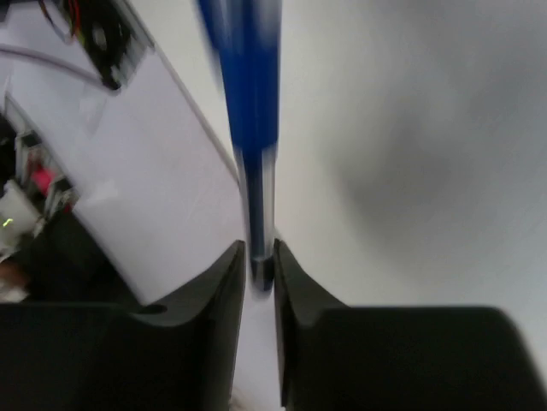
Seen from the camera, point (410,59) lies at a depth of 18 cm.
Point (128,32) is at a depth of 32 cm.
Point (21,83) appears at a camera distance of 58 cm.
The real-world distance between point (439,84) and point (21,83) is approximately 68 cm.
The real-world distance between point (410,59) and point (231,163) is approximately 19 cm.
